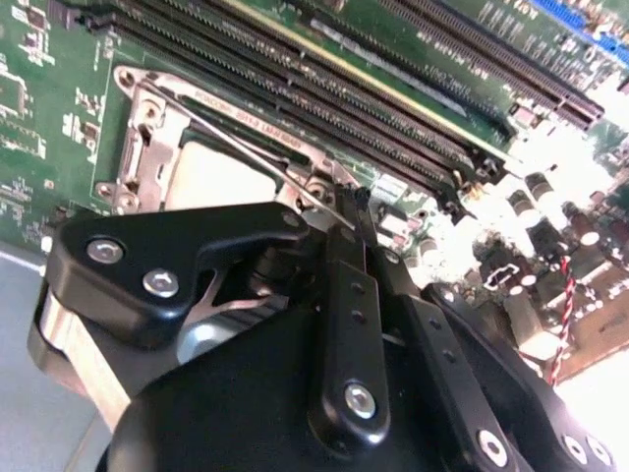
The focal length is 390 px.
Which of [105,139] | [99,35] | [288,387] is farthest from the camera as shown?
[105,139]

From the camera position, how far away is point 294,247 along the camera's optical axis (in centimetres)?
11.1

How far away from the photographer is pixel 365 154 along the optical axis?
0.15m

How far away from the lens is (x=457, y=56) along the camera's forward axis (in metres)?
0.12

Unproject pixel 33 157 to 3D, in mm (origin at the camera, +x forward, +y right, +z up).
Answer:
(167, -122, 33)

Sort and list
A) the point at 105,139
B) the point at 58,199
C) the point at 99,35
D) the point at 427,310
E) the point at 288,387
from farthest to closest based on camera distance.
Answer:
the point at 58,199 → the point at 105,139 → the point at 99,35 → the point at 427,310 → the point at 288,387

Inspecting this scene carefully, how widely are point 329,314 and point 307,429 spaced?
24 mm

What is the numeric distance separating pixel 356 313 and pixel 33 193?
0.17m

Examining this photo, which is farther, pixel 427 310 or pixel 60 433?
pixel 60 433

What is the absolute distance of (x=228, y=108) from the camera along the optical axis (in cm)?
14.2

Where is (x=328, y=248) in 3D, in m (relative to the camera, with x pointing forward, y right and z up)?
(0.112, 0.004, -0.004)

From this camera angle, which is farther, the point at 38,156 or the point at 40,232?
the point at 40,232

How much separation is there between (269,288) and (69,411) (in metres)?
0.12

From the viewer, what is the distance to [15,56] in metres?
0.14

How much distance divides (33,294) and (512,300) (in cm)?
23.6

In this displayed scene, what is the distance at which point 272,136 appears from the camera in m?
0.15

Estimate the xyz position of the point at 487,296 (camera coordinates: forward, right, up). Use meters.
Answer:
(0.189, 0.085, -0.031)

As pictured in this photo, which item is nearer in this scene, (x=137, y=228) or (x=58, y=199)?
(x=137, y=228)

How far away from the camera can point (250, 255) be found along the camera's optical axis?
0.10 metres

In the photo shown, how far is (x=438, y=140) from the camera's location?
0.459ft

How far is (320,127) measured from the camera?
14.0 centimetres

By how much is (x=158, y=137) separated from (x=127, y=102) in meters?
0.02

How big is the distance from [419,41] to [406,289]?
0.259 ft
